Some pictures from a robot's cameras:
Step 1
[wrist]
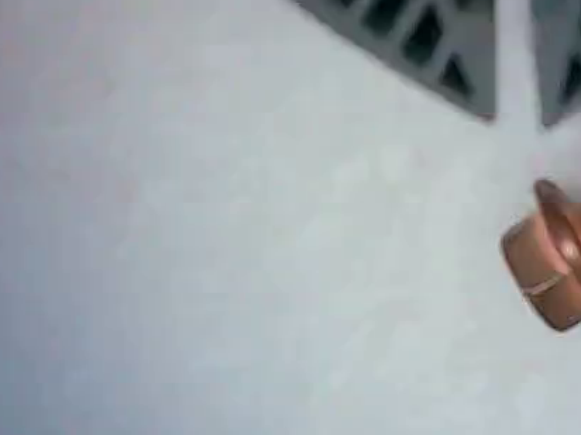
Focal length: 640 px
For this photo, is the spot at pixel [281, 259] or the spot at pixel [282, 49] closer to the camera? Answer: The spot at pixel [281, 259]
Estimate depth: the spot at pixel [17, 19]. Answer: Around 0.23 m
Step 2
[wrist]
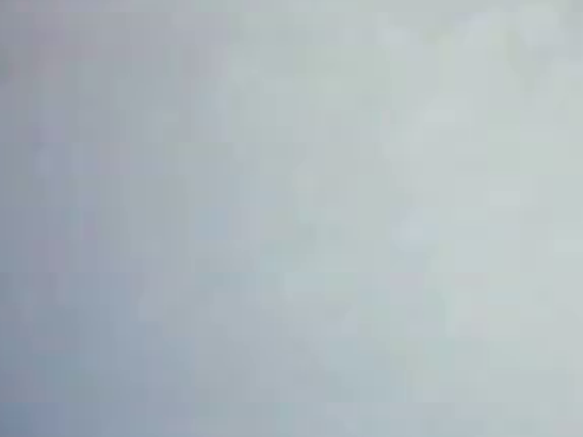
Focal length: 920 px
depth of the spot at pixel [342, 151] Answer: Around 0.23 m
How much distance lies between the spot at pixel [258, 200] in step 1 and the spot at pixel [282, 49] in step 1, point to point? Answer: Around 0.06 m
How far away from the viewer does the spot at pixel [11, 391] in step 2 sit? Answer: Around 0.22 m
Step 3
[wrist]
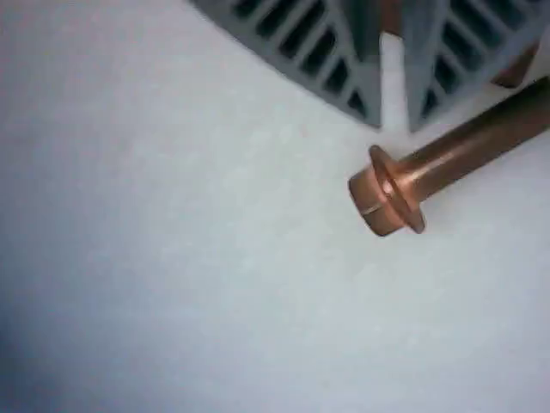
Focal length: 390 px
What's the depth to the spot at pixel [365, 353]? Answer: Around 0.16 m
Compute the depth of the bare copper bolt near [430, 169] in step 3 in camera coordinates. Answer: Around 0.16 m
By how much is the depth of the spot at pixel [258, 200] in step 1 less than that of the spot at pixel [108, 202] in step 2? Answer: 0.04 m
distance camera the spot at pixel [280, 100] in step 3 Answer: Around 0.22 m
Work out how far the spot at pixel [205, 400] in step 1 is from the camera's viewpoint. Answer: Around 0.17 m
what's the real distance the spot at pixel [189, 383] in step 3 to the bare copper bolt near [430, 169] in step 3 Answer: Around 0.13 m
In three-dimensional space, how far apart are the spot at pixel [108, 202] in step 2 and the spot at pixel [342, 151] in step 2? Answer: Around 0.06 m
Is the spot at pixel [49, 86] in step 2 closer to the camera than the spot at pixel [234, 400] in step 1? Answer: No
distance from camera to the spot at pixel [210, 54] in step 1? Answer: Around 0.22 m
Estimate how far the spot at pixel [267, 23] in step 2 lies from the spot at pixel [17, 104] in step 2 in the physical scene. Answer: Around 0.07 m
